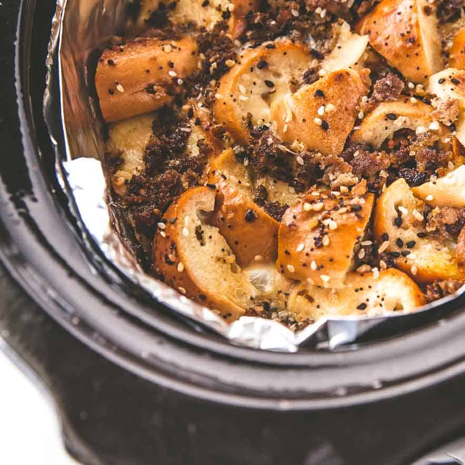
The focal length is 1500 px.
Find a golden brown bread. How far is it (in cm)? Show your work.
Pixel: (358, 296)
Endpoints: (288, 304), (421, 291)
Size in the image = √((421 − 288)² + (304 − 291)²) = 134 px
Physical size ≈ 5.1 cm
Depth = focal length × physical size / size in the image = 1500 × 5.1 / 134 = 57.1 cm
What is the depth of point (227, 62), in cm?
63.7
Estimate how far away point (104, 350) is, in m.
0.50
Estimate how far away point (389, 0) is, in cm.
63.1
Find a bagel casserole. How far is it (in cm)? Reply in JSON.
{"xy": [353, 86], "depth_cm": 61.4}
